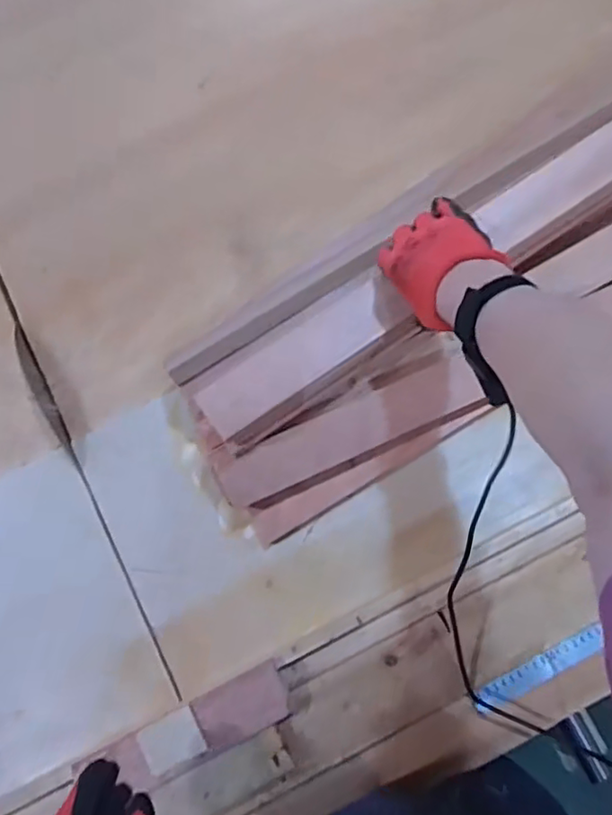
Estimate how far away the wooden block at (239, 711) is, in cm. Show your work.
Opposite edges: (199, 729), (285, 684)
Physical span ≈ 9.7 cm
Apparent span = √((285 - 199)² + (729 - 684)²) = 97 px
Focal length ≈ 600 px
Depth = focal length · physical span / apparent span = 600 · 9.7 / 97 = 60.0 cm
